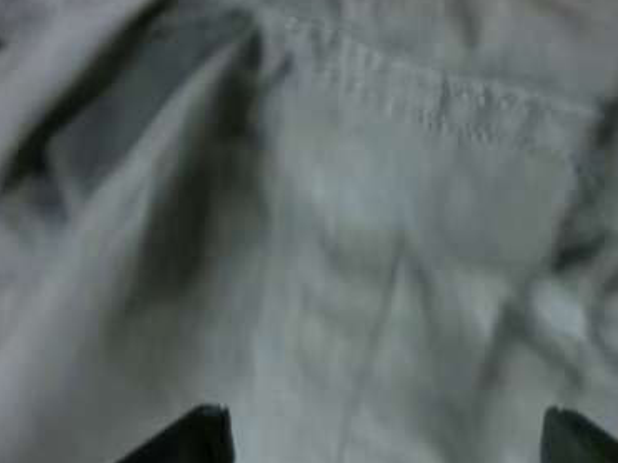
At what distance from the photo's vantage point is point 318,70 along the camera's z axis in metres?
0.146

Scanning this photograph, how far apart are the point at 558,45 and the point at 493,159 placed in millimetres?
29

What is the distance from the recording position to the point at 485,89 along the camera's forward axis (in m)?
0.126

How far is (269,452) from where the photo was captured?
0.180 m

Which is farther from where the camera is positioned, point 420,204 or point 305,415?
point 305,415

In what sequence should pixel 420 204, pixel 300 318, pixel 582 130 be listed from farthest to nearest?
pixel 300 318 → pixel 420 204 → pixel 582 130

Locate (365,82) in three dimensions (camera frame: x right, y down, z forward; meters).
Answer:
(0.015, -0.039, 0.140)

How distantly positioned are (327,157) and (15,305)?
0.454 feet

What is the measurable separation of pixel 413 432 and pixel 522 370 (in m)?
0.038

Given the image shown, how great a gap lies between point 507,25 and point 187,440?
0.355ft

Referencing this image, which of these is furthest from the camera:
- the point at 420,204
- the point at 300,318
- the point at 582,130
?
the point at 300,318

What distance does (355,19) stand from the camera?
137 millimetres

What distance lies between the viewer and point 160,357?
19.4cm

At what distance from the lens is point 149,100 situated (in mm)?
173

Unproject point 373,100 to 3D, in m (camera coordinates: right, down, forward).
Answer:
(0.017, -0.034, 0.140)

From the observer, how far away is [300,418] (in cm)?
17.2

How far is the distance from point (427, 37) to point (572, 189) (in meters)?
0.051

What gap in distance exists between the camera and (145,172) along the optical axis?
0.573ft

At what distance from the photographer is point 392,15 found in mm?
133

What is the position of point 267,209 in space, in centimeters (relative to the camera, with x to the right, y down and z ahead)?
(-1.2, -0.7, 16.4)

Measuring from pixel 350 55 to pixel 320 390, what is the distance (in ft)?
0.322

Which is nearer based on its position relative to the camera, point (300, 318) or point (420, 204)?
point (420, 204)

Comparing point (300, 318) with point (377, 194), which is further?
point (300, 318)
